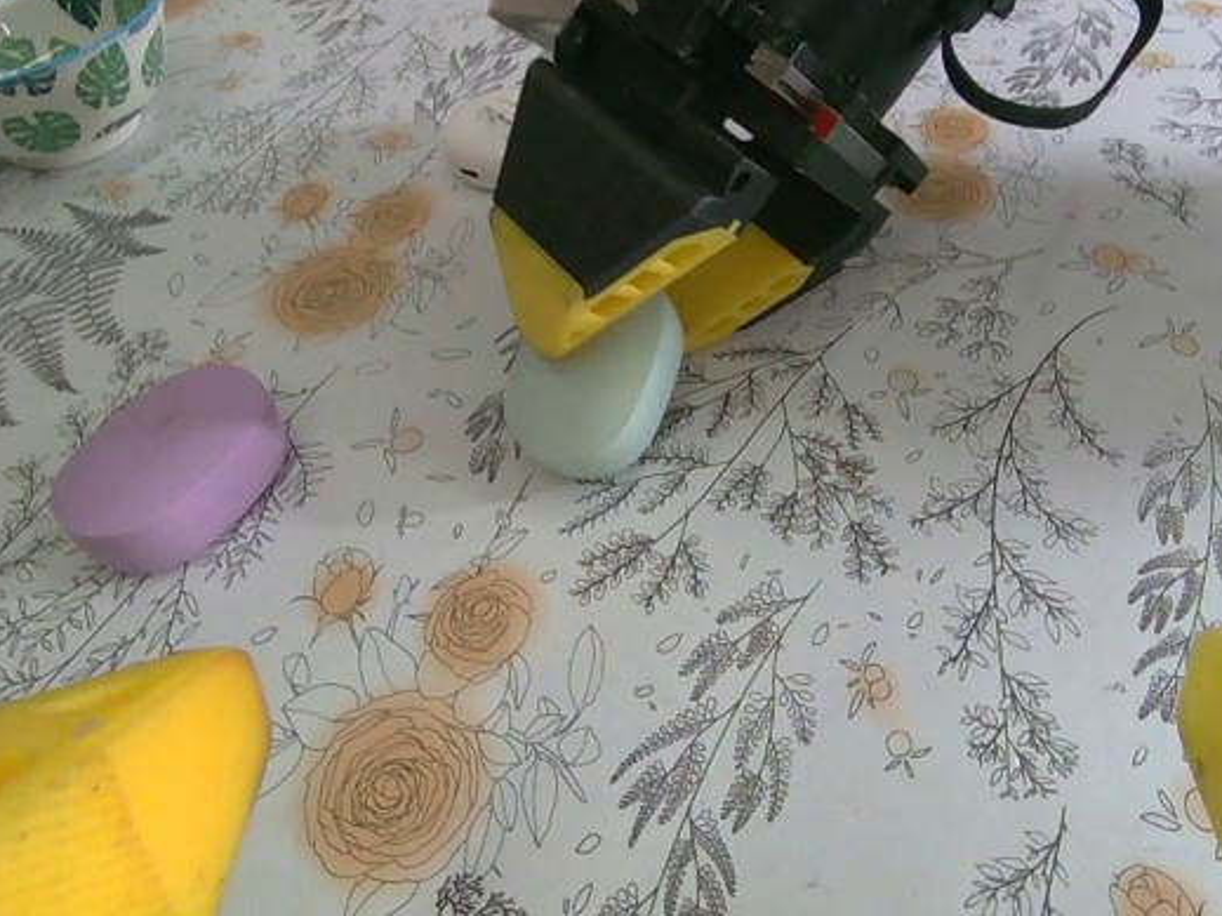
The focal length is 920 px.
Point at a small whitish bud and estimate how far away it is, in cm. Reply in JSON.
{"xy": [481, 135], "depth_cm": 34.3}
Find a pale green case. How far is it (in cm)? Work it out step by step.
Location: (589, 417)
Edges: (511, 429), (678, 371)
Apparent span = √((678 − 511)² + (429 − 371)²) = 177 px
True span ≈ 4.9 cm
Depth = focal length × true span ÷ apparent span = 920 × 4.9 ÷ 177 = 25.5 cm
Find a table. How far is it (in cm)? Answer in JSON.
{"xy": [1072, 493], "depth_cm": 24.8}
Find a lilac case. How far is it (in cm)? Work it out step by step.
Location: (170, 465)
Edges: (118, 411), (233, 526)
Apparent span = √((233 − 118)² + (526 − 411)²) = 163 px
True span ≈ 4.5 cm
Depth = focal length × true span ÷ apparent span = 920 × 4.5 ÷ 163 = 25.4 cm
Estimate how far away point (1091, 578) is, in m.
0.231
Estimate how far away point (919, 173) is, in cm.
25.4
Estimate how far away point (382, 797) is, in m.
0.202
